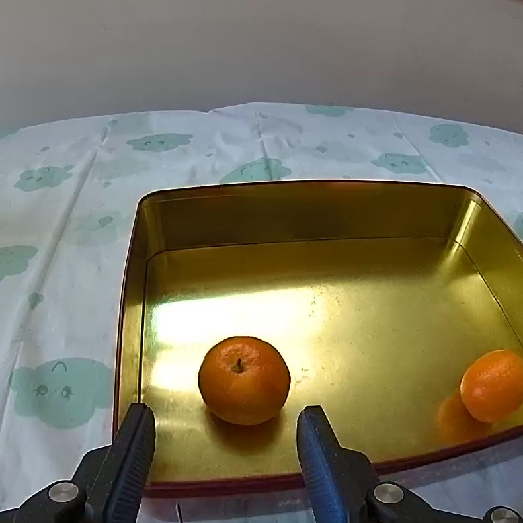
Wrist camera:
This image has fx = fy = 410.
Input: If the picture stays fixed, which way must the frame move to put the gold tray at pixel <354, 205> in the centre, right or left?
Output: right
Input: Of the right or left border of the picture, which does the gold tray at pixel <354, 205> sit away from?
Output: left
